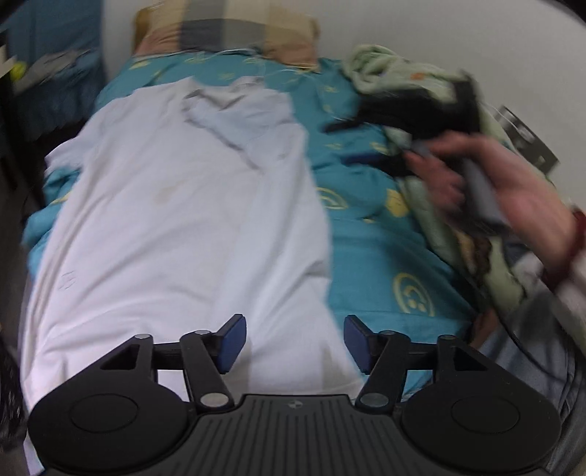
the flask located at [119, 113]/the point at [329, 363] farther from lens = not in the image
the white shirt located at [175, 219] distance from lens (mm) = 292
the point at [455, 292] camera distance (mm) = 369
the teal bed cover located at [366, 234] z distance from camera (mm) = 377
